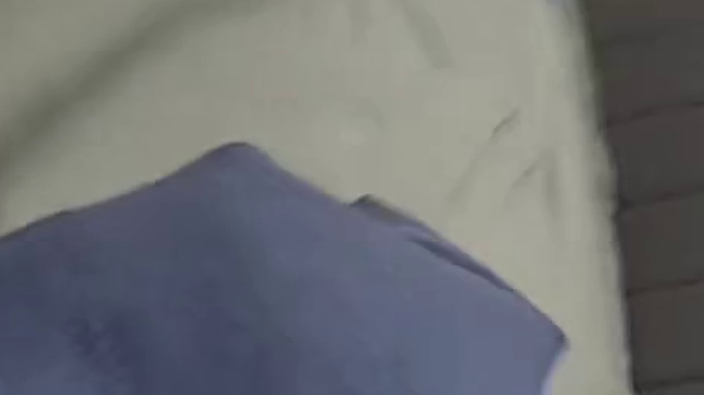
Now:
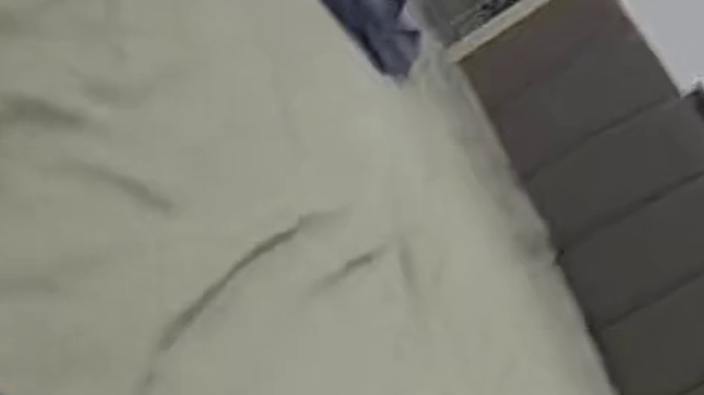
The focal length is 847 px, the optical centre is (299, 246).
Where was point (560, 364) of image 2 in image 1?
[609, 315]
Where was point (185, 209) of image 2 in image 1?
[454, 70]
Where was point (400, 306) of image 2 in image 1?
[546, 222]
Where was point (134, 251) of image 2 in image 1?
[431, 103]
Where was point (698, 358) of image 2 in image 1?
out of view
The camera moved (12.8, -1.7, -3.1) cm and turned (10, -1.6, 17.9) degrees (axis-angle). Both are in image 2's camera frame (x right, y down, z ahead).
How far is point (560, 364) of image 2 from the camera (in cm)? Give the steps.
In image 1: (609, 315)
Lens distortion: too large to triangulate
Estimated depth ≈ 102.0 cm
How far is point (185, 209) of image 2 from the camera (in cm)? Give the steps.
In image 1: (454, 70)
Lens distortion: small
Corrected for the turn = (454, 70) rotated by (-10, 1.6, -17.9) degrees = (436, 176)
Disparity in x = 436 − 185 = 251 px
Pixels from centre = 436 − 299 = 137 px
Depth = (focal length × move right − pixels from centre × move ahead) ÷ disparity = (847 × 12.8 − 137 × (-3.1)) ÷ 251 = (10841.6 − (-424.7)) ÷ 251 = 11266.3 ÷ 251 = 44.9 cm
